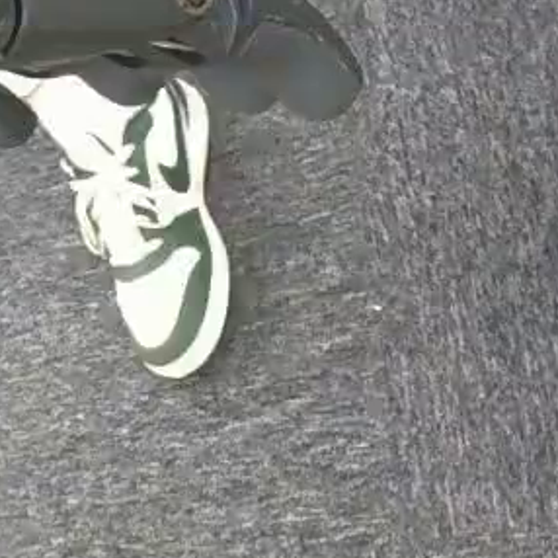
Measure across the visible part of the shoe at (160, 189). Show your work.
Real size ≈ 11.1 cm
Opposite edges: (79, 232), (210, 163)
Apparent size = sqrt((210 - 79)^2 + (232 - 163)^2) = 148 px
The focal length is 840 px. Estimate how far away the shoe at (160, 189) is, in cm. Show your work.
Distance = focal length * real size / apparent size = 840 * 11.1 / 148 = 63.0 cm
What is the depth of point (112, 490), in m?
0.640
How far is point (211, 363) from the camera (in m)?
0.617
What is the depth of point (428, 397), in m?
0.540
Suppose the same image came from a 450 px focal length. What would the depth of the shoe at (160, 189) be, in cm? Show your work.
Distance = focal length * real size / apparent size = 450 * 11.1 / 148 = 33.8 cm
